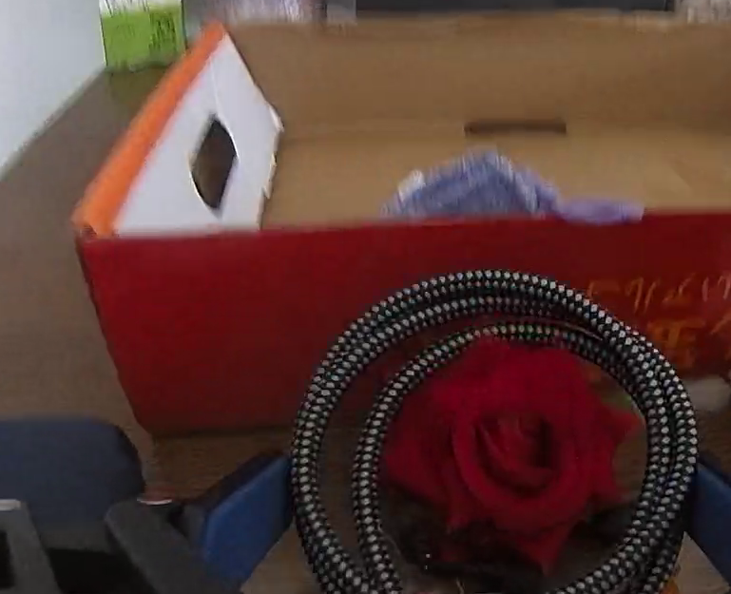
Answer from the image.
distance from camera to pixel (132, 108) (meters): 0.48
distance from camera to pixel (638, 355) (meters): 0.14
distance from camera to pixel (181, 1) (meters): 0.56
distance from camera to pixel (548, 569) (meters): 0.14
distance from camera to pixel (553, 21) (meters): 0.36
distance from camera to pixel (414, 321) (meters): 0.15
